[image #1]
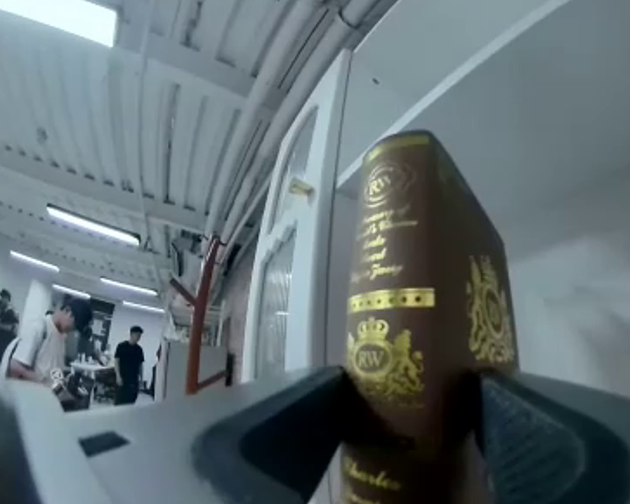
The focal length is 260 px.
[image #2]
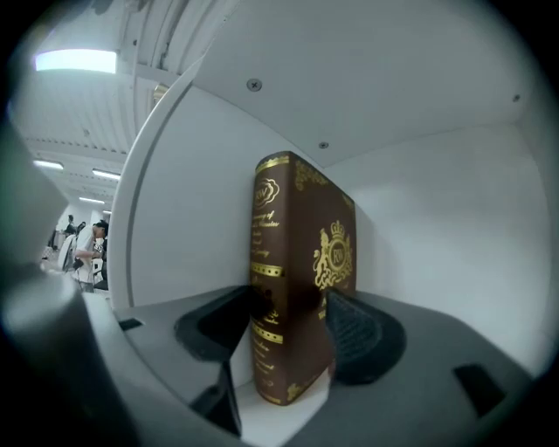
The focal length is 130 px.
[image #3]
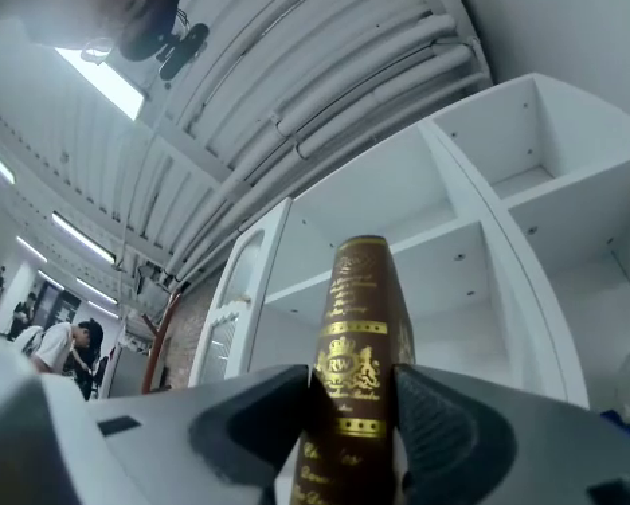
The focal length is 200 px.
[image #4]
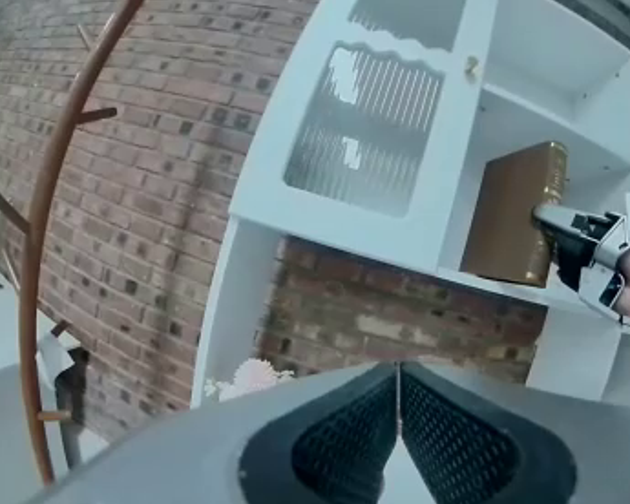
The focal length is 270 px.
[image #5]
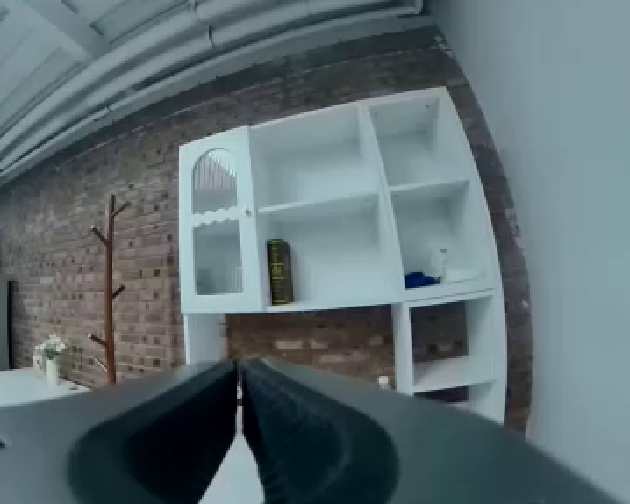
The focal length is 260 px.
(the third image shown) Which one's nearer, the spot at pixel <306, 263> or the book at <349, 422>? book at <349, 422>
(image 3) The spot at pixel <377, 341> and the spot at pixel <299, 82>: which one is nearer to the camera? spot at pixel <377, 341>
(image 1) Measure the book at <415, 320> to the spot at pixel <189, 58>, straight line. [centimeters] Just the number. 189.5
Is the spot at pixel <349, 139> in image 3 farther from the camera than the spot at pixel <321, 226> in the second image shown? yes
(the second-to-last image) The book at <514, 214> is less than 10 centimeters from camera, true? no
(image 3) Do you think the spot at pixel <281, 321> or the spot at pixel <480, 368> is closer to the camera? spot at pixel <480, 368>
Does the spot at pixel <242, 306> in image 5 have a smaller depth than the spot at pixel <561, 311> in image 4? no
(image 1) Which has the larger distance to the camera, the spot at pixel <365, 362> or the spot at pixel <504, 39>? spot at pixel <504, 39>
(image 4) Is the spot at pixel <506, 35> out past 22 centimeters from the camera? yes
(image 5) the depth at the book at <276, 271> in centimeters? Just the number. 89.8
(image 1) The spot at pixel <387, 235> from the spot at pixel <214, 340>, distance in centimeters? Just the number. 337.7
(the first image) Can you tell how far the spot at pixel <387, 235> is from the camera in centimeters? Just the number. 9.1
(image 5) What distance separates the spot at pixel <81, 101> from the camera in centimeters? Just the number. 109.0
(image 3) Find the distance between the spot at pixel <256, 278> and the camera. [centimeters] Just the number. 43.3
